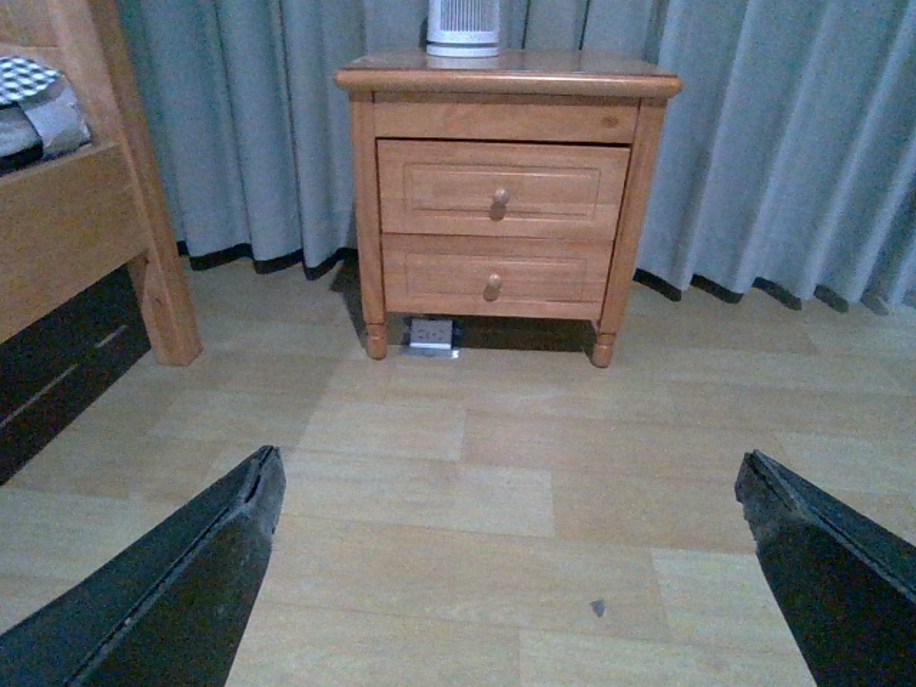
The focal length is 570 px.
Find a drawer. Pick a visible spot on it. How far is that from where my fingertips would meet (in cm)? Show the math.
Where the fingertips would meet: at (507, 472), depth ≈ 10.2 cm
Drawer: at (440, 186), depth ≈ 89.0 cm
Ahead = object depth - fingertip depth = 89.0 - 10.2 = 78.8 cm
Right of the fingertips ≈ -3.6 cm
Down from the fingertips ≈ -27.8 cm
Distance = √(ahead² + right² + down²) = √(78.8² + (-3.6)² + (-27.8)²) = 83.6 cm
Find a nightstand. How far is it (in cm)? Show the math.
Location: (504, 168)
Edges: (356, 200), (645, 211)
Span in the image = √((645 - 356)² + (211 - 200)²) = 289 px
Real span ≈ 44.9 cm
Distance from the camera = focal length × real span / span in the image = 570 × 44.9 / 289 = 88.6 cm
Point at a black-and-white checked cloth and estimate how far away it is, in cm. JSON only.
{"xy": [23, 78], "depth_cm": 74.0}
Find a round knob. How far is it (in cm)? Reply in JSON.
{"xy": [494, 279], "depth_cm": 96.3}
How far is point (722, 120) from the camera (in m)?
1.08
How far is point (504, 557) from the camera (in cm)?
69.9
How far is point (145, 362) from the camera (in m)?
1.07
